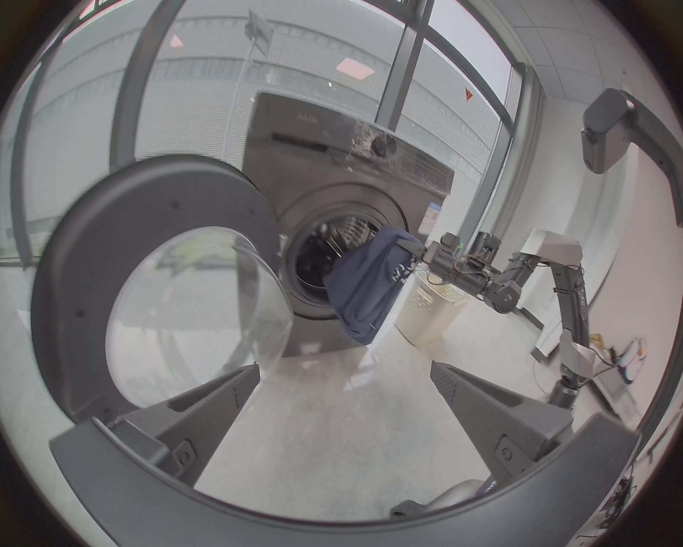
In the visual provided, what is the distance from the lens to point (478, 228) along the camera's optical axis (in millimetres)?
1804

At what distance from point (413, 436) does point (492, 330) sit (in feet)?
4.390

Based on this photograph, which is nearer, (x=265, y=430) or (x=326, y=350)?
(x=265, y=430)

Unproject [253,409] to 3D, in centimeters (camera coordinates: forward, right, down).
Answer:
(49.6, -29.4, 45.6)

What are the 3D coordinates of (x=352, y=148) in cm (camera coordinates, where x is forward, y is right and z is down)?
(35.6, 2.4, -27.1)

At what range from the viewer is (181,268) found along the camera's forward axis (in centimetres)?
15.8

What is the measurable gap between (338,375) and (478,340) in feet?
3.746

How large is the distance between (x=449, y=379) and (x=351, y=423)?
679 millimetres

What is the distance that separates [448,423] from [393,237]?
822mm

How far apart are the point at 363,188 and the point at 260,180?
239 millimetres

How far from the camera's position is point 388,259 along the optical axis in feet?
1.330

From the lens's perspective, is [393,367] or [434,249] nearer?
[434,249]

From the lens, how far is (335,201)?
1.421 feet

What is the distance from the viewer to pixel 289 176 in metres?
0.355

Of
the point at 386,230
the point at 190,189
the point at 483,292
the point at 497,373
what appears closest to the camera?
the point at 190,189

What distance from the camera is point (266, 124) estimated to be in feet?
0.901

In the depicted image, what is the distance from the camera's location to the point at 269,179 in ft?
1.134

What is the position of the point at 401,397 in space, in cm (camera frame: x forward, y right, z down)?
(67.5, 25.7, 53.0)

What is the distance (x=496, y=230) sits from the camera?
1.740 meters

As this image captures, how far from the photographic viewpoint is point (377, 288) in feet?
1.392

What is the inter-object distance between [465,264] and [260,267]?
37.5 cm

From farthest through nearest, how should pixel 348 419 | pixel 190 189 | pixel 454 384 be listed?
1. pixel 348 419
2. pixel 190 189
3. pixel 454 384

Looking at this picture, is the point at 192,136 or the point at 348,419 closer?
the point at 348,419
